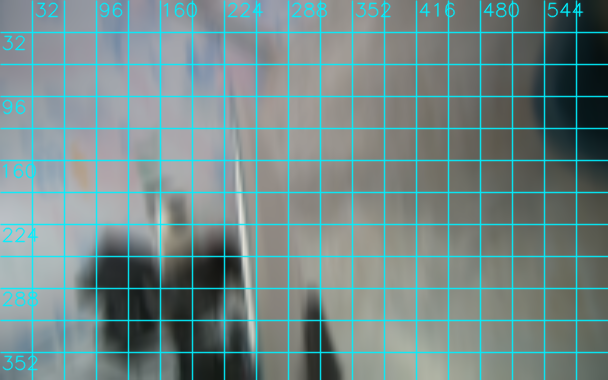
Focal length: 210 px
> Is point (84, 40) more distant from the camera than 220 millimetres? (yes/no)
yes
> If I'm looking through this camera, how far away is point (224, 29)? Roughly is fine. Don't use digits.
six hundred thirty-two millimetres
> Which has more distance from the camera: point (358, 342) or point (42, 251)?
point (42, 251)
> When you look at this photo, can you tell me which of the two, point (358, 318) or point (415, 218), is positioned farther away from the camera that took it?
point (358, 318)
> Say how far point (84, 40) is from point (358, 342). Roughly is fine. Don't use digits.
eight hundred one millimetres
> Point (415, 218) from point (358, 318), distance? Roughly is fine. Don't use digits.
one hundred forty millimetres
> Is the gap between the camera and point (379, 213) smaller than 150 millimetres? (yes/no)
no
